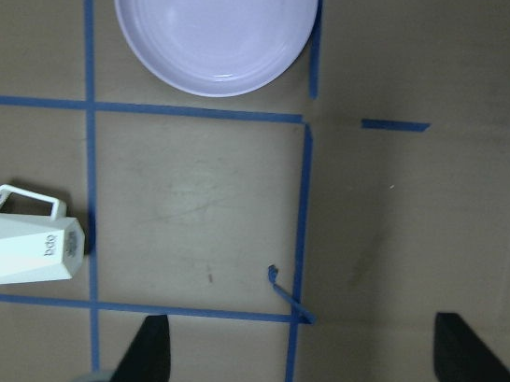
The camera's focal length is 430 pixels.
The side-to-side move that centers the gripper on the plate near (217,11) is 0.068 metres to the left.
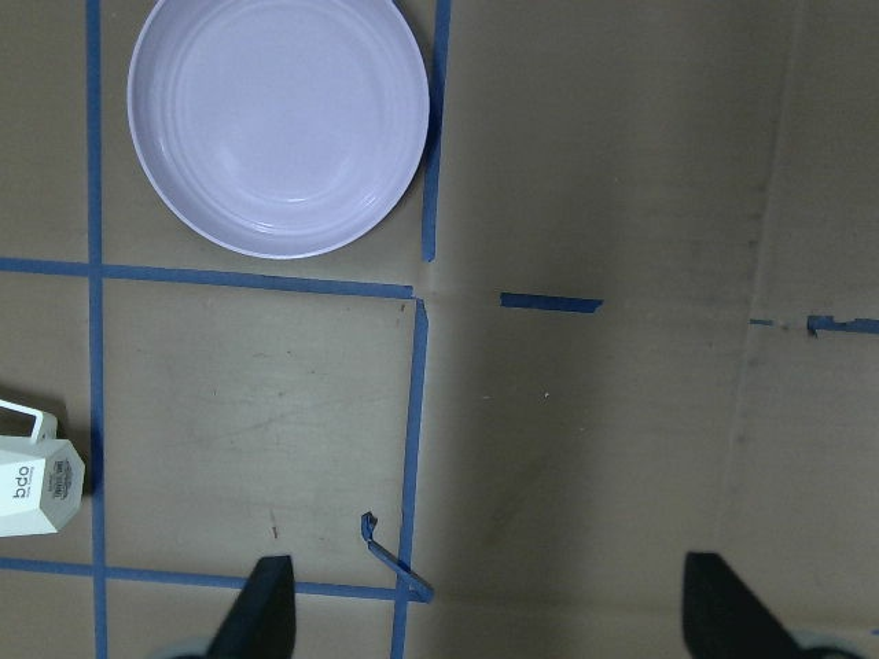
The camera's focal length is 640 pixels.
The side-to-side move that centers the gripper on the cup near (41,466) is 0.286 metres to the left.
